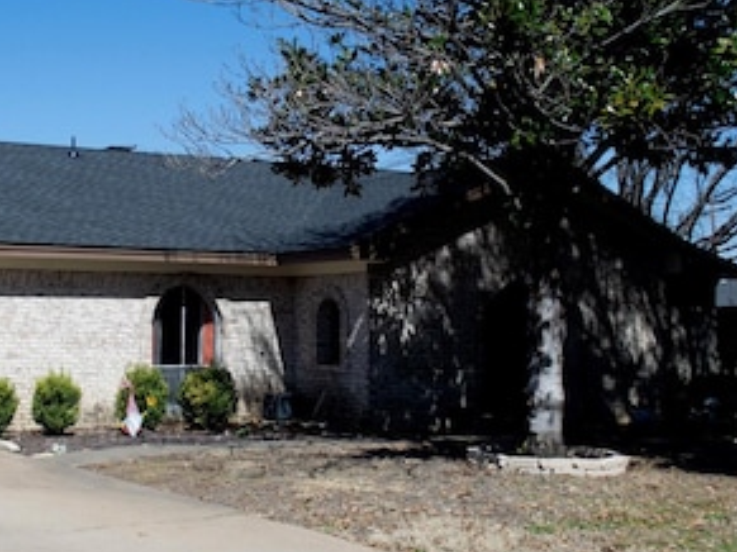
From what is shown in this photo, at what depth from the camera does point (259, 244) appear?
2113 cm

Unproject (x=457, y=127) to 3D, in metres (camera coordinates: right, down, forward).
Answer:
(1.03, -1.75, 15.47)

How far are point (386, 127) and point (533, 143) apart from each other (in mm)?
1666

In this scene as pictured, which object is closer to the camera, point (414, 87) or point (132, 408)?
point (414, 87)

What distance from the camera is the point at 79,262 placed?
19289 mm

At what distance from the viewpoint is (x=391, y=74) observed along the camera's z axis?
1496 centimetres

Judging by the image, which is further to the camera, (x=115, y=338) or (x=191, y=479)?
(x=115, y=338)

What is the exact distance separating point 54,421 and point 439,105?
7.88 m

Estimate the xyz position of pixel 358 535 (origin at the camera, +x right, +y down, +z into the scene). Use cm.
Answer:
(-10, 221, 1119)

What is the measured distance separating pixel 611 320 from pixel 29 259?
1060 cm

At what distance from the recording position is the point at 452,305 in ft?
71.1

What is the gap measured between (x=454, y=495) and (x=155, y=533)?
3.64 m

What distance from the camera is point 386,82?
1483 centimetres

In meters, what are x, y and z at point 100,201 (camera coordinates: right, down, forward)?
(-4.52, -1.26, 21.48)

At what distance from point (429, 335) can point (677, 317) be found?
5.73m

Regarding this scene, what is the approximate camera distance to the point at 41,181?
2186 centimetres

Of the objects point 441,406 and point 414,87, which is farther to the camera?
point 441,406

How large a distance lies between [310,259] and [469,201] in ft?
9.79

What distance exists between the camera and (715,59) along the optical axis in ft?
46.1

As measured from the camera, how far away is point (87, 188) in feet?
72.2

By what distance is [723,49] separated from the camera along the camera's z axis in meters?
13.9
